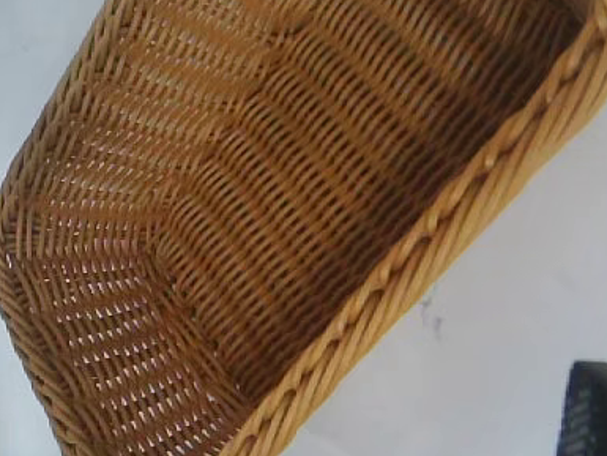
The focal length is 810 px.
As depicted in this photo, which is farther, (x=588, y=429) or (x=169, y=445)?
(x=169, y=445)

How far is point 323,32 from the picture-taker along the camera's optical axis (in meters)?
0.346

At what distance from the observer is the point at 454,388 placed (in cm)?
30.8

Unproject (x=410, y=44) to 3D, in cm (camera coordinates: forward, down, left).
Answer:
(32.0, -7.3, -4.3)

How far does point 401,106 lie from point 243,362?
0.442 feet

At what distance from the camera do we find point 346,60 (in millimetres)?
339

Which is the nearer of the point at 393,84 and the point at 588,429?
the point at 588,429

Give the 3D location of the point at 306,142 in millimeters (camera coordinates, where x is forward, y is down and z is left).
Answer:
(347, -37, -1)

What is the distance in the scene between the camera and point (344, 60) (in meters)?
0.339

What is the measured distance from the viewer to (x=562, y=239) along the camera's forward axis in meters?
0.285

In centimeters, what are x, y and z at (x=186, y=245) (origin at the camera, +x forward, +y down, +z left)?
(38.8, 0.9, 5.7)

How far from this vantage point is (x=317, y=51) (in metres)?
0.348

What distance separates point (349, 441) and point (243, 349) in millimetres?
63

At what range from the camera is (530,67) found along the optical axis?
290 mm

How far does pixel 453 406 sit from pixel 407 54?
0.138 m

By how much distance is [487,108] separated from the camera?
0.299 m

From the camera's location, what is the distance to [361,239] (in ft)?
1.081

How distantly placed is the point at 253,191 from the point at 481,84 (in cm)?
11.6

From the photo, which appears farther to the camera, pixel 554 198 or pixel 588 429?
pixel 554 198

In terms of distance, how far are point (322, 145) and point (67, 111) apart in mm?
108

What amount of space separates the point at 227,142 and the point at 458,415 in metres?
0.158
